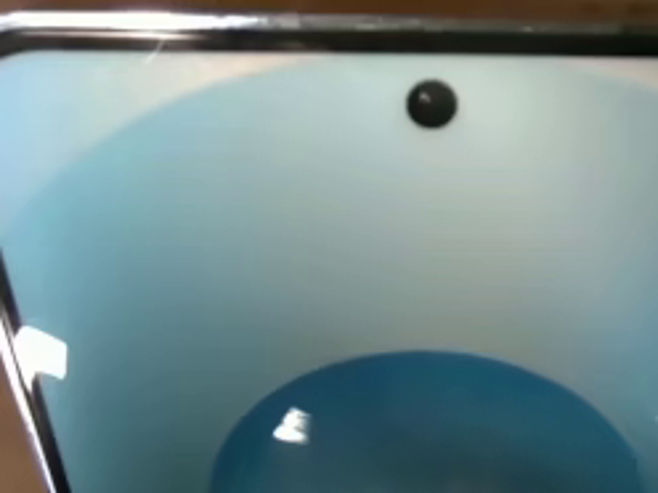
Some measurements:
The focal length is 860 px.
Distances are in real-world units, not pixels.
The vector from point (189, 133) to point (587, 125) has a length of 3 centimetres.
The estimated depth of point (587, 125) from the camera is 6 centimetres.
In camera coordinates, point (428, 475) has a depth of 8 centimetres.
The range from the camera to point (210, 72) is 6 centimetres.
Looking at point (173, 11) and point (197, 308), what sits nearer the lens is point (197, 308).
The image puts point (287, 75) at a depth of 6 centimetres.
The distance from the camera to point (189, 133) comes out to 7 centimetres.
